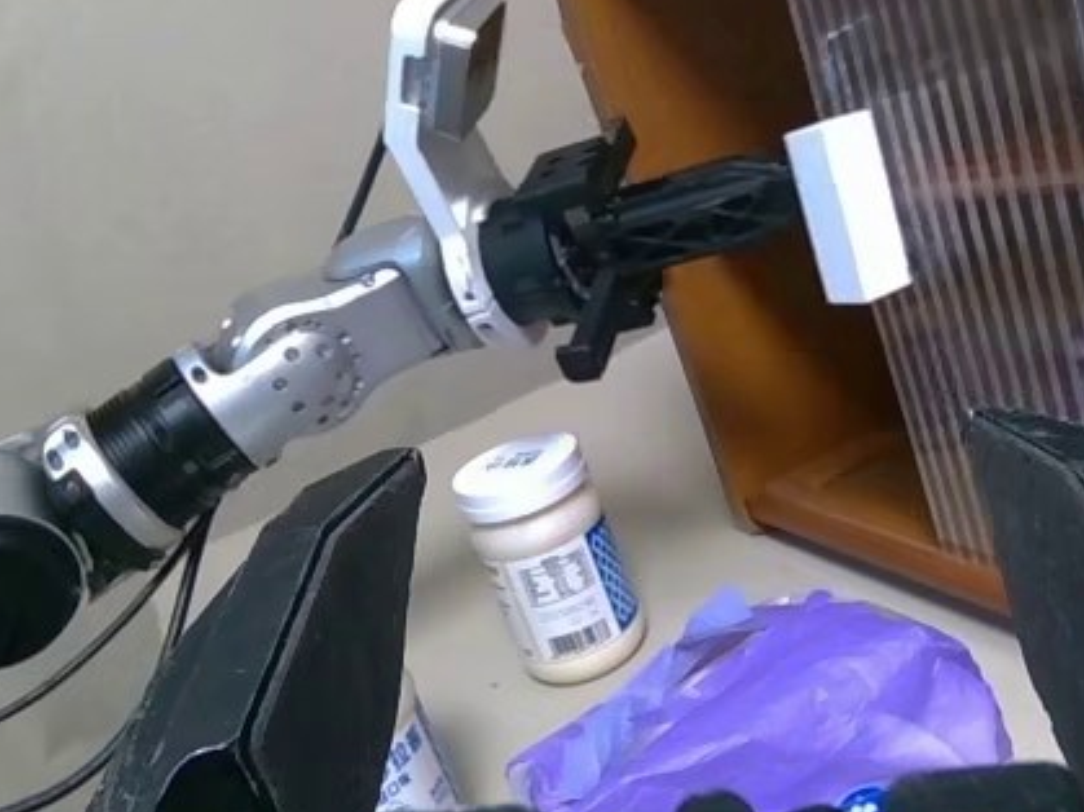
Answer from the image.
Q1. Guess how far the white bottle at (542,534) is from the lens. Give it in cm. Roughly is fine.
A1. Around 41 centimeters

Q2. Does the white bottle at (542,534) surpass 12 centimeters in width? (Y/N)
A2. N

